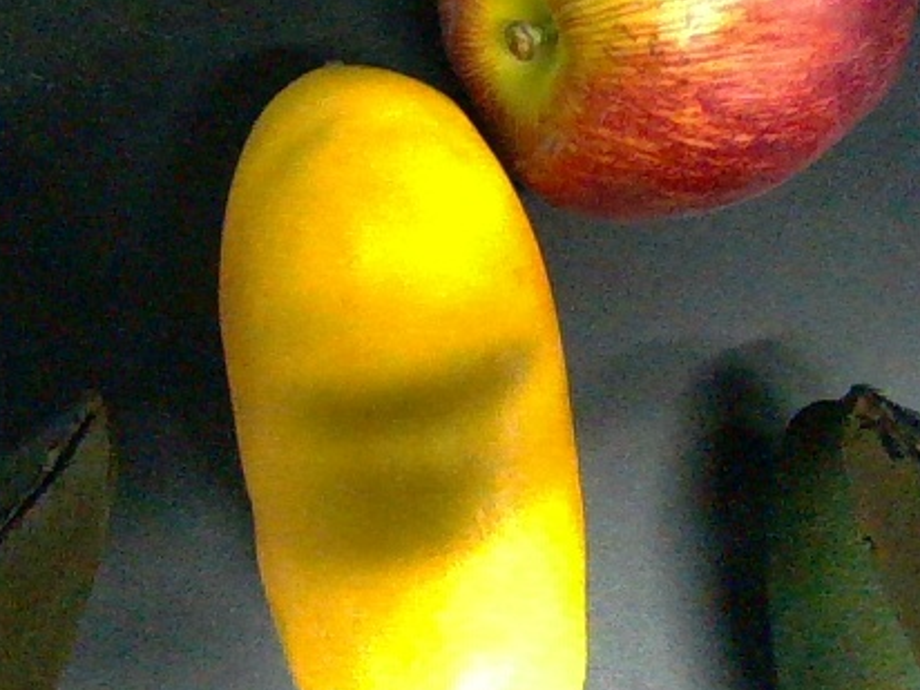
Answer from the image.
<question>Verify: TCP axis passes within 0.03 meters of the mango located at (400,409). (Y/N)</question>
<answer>Y</answer>
